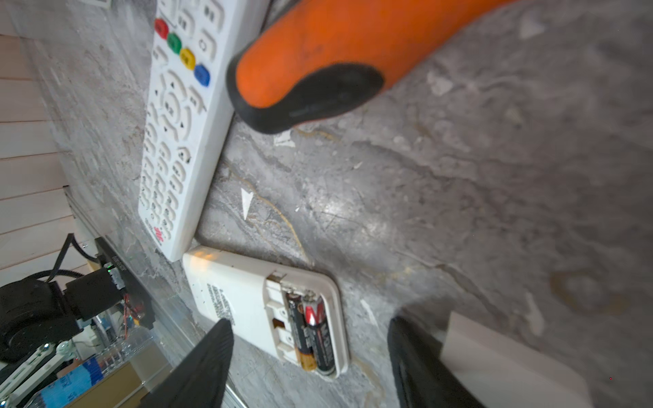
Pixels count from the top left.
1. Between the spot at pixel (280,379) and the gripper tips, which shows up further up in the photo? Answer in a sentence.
In the photo, the gripper tips appear further up.
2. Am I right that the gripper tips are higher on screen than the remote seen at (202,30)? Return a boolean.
False.
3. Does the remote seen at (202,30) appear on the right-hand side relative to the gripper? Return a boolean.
false
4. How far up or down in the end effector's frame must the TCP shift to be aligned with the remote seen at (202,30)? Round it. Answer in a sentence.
In the gripper's own frame, the vertical correction needed to align with the remote seen at (202,30) is 10 centimeters up.
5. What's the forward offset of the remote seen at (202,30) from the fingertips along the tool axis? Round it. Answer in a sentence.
The fingertips would come level with the remote seen at (202,30) after a forward move of 4 centimeters.
